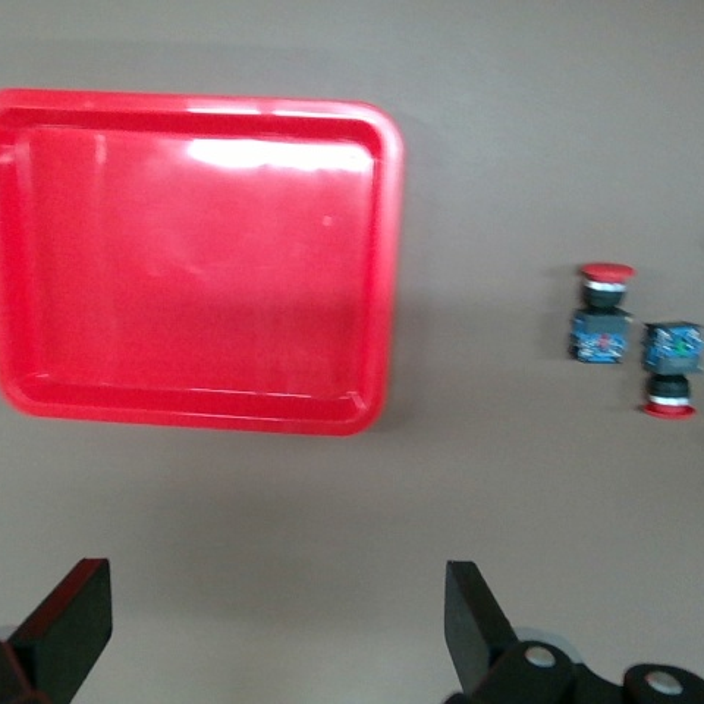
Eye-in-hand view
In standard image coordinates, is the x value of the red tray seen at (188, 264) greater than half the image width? no
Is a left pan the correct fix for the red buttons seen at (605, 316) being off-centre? no
